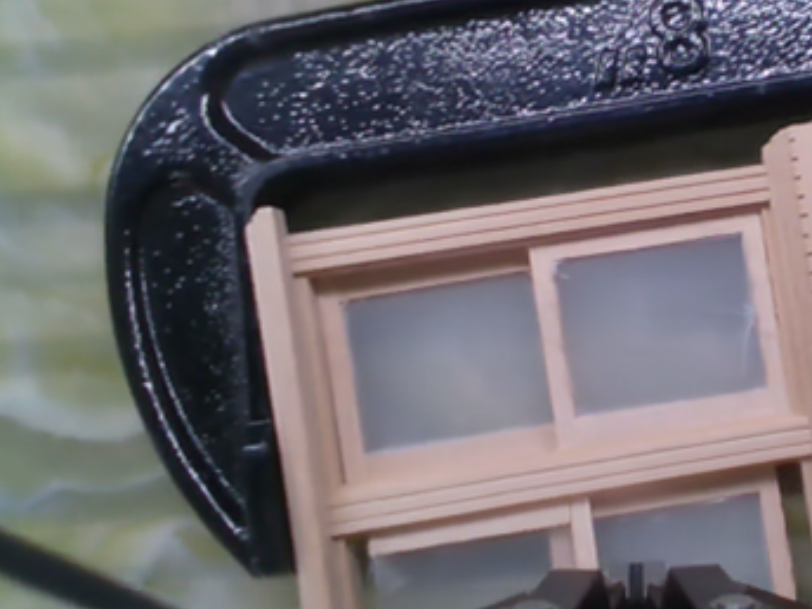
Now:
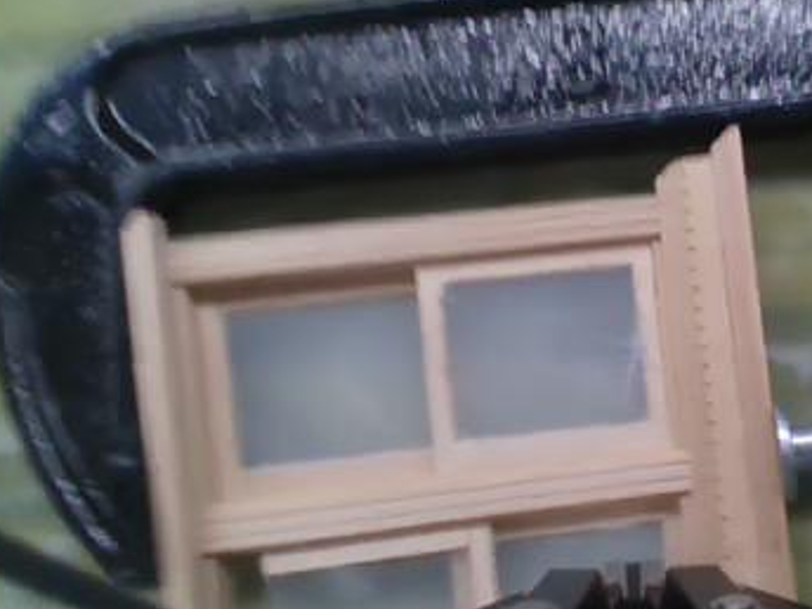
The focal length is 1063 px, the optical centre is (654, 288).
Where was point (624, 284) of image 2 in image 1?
[735, 253]
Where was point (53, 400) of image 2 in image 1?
[181, 393]
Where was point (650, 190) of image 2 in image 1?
[757, 158]
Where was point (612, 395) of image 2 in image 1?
[728, 363]
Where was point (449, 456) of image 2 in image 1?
[570, 431]
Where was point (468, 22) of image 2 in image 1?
[566, 3]
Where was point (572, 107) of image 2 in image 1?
[674, 81]
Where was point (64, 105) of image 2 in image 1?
[180, 108]
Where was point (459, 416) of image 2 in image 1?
[577, 391]
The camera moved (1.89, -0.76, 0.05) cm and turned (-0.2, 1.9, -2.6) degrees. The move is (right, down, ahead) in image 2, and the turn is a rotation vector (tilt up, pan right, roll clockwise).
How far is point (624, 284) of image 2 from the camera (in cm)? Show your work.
Match in image 1: (735, 253)
Lens distortion: small
Without the rotation = (735, 253) rotated by (0.2, -1.9, 2.6) degrees = (701, 252)
Disparity in x = 701 - 624 = 77 px
Pixels from centre = 701 - 654 = 47 px
Depth = (focal length × move right - pixels from centre × move ahead) / disparity = (1063 × 1.89 - 47 × 0.05) / 77 = (2009.07 - 2.35) / 77 = 2006.72 / 77 = 26.1 cm
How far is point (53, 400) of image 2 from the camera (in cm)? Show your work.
Match in image 1: (181, 393)
Lens distortion: small
Without the rotation = (181, 393) rotated by (0.2, -1.9, 2.6) degrees = (134, 368)
Disparity in x = 134 - 53 = 81 px
Pixels from centre = 134 - 654 = -520 px
Depth = (focal length × move right - pixels from centre × move ahead) / disparity = (1063 × 1.89 - (-520) × 0.05) / 81 = (2009.07 - (-26)) / 81 = 2035.07 / 81 = 25.1 cm
